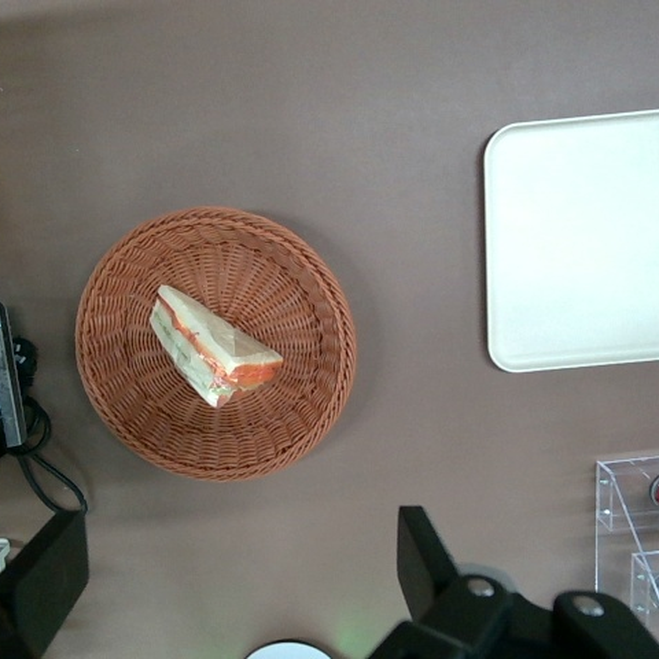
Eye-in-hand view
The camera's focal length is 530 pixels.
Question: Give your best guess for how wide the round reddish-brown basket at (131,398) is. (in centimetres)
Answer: 28.9 cm

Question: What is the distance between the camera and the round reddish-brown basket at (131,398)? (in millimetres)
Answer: 595 mm

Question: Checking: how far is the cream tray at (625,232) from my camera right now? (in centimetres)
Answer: 56.8 cm

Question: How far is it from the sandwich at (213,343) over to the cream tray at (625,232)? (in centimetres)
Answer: 44.9 cm

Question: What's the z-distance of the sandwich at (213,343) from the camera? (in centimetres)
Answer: 49.4 cm

